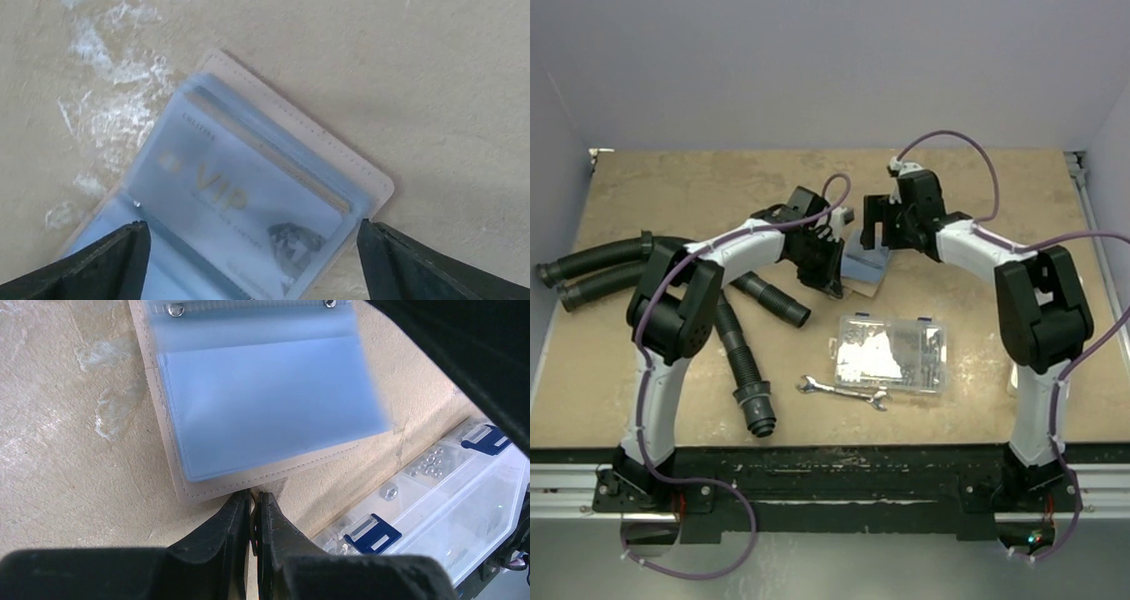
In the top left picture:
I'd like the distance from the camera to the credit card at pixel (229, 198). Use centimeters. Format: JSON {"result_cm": 20.1}
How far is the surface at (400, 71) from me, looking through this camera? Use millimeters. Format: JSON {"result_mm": 186}
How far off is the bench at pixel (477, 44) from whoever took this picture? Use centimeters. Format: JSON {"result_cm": 17.9}
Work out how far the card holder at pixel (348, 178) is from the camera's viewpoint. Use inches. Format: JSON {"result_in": 7.5}
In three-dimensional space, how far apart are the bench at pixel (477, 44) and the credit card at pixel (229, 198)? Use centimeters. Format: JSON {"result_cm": 12.7}
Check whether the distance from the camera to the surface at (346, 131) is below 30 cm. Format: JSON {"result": true}
